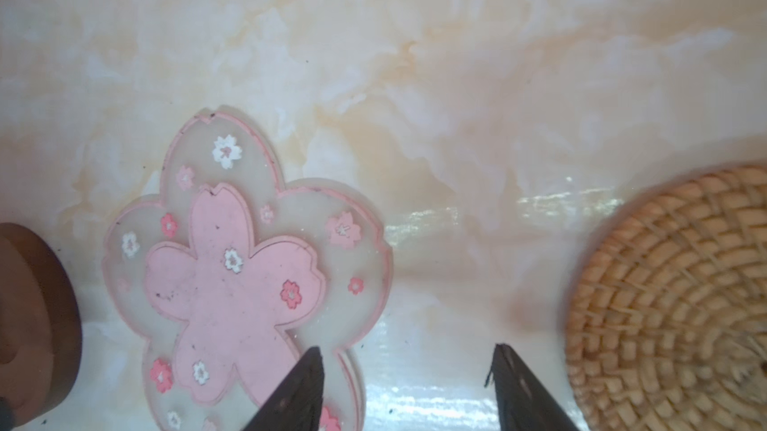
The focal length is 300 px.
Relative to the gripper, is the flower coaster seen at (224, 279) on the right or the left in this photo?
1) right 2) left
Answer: 2) left
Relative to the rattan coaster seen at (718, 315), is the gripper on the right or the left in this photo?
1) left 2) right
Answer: 1) left
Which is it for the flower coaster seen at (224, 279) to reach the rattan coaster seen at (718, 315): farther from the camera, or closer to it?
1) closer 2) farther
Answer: 1) closer
